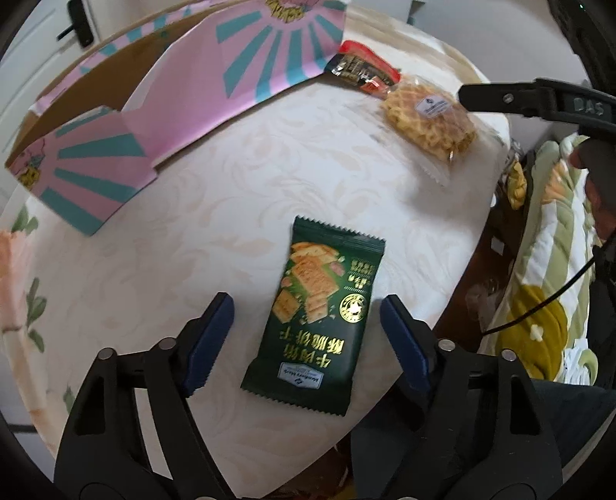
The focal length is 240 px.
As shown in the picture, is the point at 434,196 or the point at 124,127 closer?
the point at 124,127

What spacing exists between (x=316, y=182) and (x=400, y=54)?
29.6 centimetres

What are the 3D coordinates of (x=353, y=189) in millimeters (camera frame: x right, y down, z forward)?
(29, -29, 149)

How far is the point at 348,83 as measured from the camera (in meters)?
0.207

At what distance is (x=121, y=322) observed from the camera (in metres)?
0.108

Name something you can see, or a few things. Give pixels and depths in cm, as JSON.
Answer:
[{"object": "waffle pack", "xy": [431, 115], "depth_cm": 15.5}, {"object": "dark green cracker packet", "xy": [316, 315], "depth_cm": 10.7}]

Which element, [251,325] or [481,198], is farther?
[481,198]

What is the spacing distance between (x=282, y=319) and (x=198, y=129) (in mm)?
148

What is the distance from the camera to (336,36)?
0.178 m

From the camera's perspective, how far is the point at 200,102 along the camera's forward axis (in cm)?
14.0

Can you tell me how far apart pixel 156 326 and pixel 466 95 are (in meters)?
0.230

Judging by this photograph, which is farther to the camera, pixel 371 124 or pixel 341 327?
pixel 371 124

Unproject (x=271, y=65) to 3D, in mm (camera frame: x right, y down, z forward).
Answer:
(-31, -141, 160)

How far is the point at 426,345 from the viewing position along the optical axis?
0.069m

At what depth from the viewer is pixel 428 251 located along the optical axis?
131 millimetres

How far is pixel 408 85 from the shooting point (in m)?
0.175

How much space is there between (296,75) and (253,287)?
0.190 metres

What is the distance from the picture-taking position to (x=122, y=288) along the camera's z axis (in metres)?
0.117
